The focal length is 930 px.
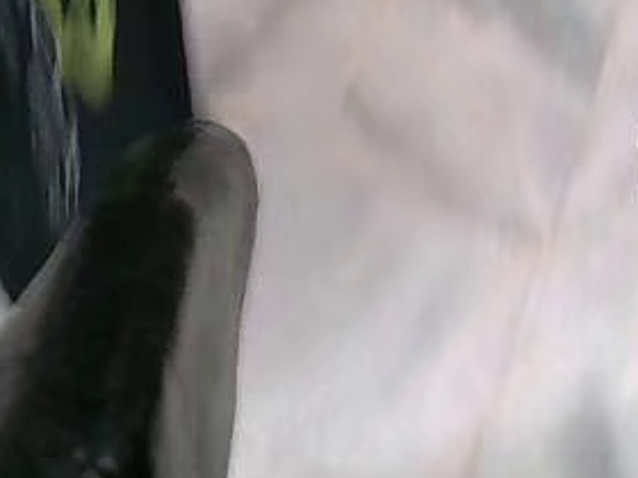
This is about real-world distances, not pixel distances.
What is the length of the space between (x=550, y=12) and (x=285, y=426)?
0.482 metres

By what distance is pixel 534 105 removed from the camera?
0.899 meters

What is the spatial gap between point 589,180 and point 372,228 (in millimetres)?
227

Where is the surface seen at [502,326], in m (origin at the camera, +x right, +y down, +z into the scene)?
(0.171, 0.080, 0.871)

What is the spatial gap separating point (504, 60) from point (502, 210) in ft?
0.497

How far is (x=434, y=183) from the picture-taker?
87.2cm

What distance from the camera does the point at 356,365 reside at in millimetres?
840

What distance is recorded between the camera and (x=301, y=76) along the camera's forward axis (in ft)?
2.823

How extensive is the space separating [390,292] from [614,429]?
0.817 ft

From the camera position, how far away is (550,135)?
89.9 cm

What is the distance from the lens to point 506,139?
89.0 centimetres

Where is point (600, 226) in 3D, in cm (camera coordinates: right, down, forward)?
(27.5, -1.3, 89.8)

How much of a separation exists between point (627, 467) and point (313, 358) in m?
0.316

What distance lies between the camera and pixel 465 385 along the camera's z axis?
85.9cm

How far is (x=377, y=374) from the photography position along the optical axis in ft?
2.765

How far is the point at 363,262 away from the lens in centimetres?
85.2

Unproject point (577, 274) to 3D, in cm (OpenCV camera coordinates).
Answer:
(24.8, 3.3, 88.9)
